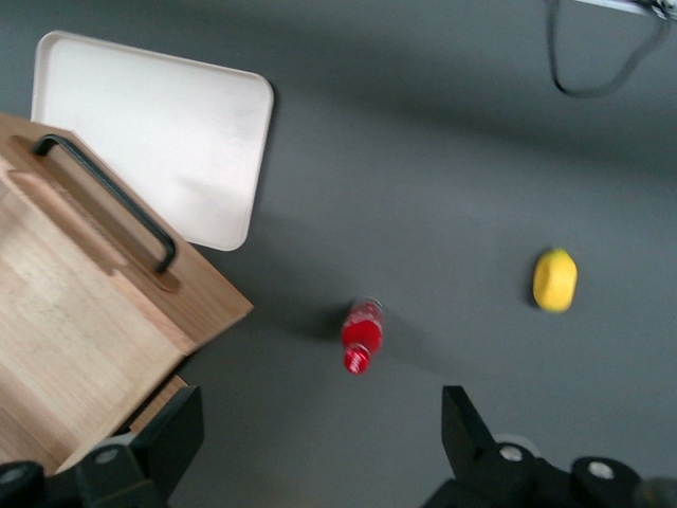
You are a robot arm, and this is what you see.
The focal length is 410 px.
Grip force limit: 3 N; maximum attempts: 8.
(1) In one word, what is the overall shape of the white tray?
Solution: Rectangular
(2) Check whether the distance from the camera to the drawer at [74, 307] is below 30 centimeters.
Solution: no
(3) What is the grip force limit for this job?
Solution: 3 N
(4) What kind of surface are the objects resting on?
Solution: They are resting on a plain, smooth grey surface.
(5) How much farther from the camera is point [249, 240] than point [67, 348] (cm)? Answer in a sentence.
Solution: Point [249, 240] is farther by 17.6 centimeters.
(6) Between point [52, 363] and point [284, 222], which is nearer the lens? Tell me briefly.
Solution: Looks like point [52, 363].
(7) Please tell me the depth of point [618, 236] as seen from the camera. Report lengths in cm. Tell me briefly.
Solution: Depth: 57.7 centimeters.
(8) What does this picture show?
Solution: A robot's view of a grey surface with a white tray, a wooden box with a black handle, a small red bottle and a yellow lemon-like object, with black gripper parts at the bottom edge.
